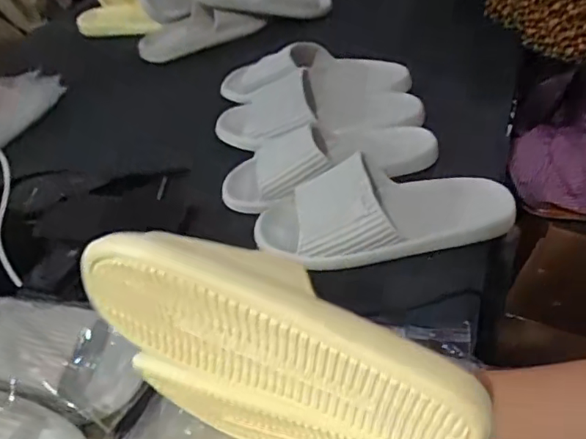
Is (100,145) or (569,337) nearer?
(569,337)

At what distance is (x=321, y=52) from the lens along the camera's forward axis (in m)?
0.817

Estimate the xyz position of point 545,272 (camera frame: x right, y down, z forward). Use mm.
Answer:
(583, 120, 1155)

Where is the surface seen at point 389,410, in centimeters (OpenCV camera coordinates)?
(5.2, 10.4, 27.6)

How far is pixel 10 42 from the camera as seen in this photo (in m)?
1.534

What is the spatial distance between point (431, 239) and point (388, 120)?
0.943 ft

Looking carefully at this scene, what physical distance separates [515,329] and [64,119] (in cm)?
93.8

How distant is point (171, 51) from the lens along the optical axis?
1.167m

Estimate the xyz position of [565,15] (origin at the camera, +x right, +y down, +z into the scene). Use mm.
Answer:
(407, -303, 778)

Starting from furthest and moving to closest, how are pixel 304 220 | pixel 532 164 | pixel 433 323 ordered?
pixel 532 164, pixel 304 220, pixel 433 323

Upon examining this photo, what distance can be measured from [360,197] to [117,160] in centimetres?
73.8

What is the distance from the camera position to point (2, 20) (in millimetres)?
1545

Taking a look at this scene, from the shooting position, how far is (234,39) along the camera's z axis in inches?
44.38

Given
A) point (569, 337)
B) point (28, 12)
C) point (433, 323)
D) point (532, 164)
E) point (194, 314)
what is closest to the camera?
point (194, 314)

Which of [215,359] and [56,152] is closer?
[215,359]

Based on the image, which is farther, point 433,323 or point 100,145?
point 100,145

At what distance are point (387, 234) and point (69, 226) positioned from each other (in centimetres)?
40.0

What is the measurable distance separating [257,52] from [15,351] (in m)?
0.788

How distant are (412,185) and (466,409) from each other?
36.4cm

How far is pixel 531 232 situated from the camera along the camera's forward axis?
1100mm

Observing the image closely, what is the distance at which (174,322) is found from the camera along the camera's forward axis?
32.2cm

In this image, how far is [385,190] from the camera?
58.3cm

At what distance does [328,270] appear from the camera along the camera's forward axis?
553 millimetres
